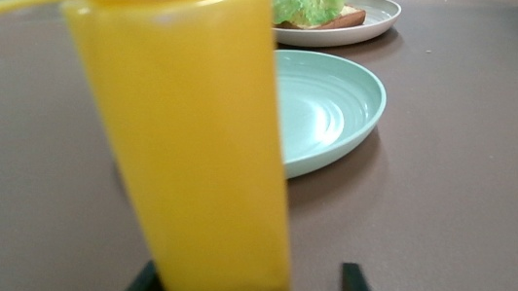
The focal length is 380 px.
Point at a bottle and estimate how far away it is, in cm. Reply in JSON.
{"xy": [168, 18], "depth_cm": 7.2}
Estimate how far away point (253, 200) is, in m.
0.10
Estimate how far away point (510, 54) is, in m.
0.40
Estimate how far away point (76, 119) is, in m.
0.34
